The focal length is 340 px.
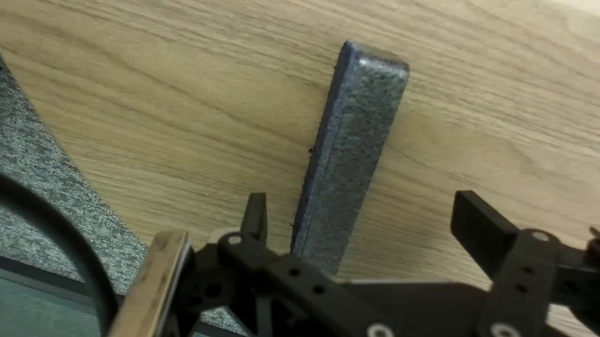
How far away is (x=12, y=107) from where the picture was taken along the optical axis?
3.471 feet

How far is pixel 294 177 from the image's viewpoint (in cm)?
24.7

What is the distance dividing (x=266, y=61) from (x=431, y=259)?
0.195 m

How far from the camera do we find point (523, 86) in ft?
0.685

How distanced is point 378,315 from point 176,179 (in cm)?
21.0

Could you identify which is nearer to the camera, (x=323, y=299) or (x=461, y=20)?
(x=323, y=299)

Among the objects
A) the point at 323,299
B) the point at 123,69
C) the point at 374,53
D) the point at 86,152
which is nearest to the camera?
the point at 323,299

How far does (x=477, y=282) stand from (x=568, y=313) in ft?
0.323

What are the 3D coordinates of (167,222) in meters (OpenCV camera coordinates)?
(-0.104, 0.041, 0.267)

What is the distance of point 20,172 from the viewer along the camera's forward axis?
1144 mm

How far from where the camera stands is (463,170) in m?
0.237

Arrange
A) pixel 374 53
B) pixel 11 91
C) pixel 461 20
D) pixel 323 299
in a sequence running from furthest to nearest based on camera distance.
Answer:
pixel 11 91 → pixel 461 20 → pixel 374 53 → pixel 323 299

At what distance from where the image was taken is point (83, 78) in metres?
0.223

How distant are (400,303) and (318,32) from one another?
163 mm

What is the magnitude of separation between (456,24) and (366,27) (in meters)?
0.051

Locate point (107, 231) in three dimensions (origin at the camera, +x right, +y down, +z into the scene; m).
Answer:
(-0.690, 0.221, 1.224)

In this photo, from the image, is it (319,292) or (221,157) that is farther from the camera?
(221,157)

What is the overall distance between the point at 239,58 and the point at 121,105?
88 millimetres

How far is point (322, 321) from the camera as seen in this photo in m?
0.074

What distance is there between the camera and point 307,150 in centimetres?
23.7

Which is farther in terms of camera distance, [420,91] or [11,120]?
[11,120]

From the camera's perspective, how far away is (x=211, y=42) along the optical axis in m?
0.209

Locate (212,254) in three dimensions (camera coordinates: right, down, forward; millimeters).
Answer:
(-30, 28, 114)
